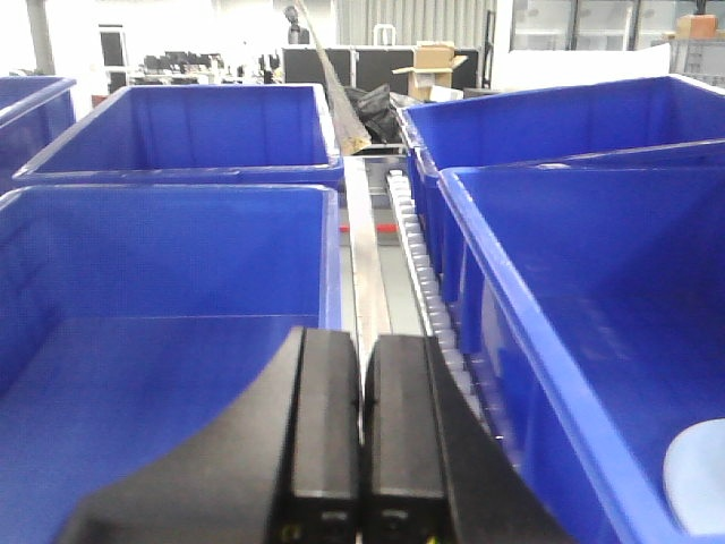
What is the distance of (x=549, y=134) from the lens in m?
0.97

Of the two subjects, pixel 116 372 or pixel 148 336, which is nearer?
pixel 116 372

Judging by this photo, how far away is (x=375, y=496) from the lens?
0.08 m

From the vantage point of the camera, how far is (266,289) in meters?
0.63

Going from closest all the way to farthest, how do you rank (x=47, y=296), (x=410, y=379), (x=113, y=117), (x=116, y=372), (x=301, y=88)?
1. (x=410, y=379)
2. (x=116, y=372)
3. (x=47, y=296)
4. (x=113, y=117)
5. (x=301, y=88)

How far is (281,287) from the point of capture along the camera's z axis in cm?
62.7

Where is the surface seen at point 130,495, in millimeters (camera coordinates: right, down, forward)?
(-24, 28, 63)

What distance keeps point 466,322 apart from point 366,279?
0.544ft

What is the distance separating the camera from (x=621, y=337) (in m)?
0.62

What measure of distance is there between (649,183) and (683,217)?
62 mm

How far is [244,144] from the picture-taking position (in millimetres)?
1049

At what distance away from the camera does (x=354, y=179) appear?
1041 mm

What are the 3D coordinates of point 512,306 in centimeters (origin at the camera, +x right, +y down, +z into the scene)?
(11.3, 4.1, 38.7)

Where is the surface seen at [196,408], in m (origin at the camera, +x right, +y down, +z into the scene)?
(-0.139, 0.147, 0.513)

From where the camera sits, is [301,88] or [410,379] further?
[301,88]

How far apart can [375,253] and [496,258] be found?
0.34 metres

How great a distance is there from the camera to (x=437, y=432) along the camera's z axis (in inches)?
3.45

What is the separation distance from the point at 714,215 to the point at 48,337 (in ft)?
2.47

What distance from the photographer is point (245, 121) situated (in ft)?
3.40

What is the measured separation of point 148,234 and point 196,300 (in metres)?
0.09

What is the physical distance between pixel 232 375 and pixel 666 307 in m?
0.51

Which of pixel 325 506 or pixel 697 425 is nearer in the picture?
pixel 325 506

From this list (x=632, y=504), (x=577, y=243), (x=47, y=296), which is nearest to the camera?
(x=632, y=504)
